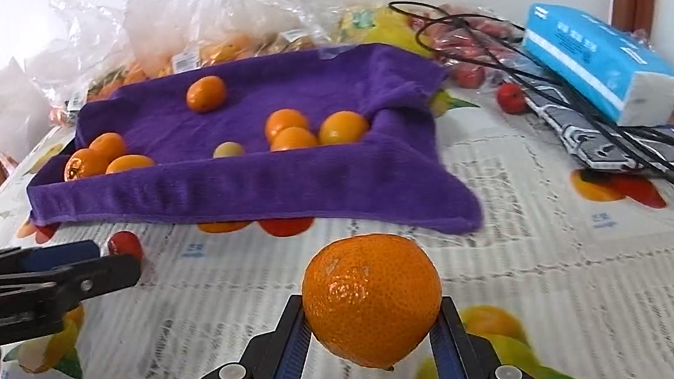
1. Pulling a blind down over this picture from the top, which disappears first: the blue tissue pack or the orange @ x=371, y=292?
the blue tissue pack
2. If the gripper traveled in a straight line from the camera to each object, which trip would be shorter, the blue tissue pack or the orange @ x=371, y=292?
the orange
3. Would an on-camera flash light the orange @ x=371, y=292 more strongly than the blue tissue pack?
yes
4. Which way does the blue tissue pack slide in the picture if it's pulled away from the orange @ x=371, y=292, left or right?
right
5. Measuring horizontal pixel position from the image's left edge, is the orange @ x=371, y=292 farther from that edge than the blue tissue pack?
no
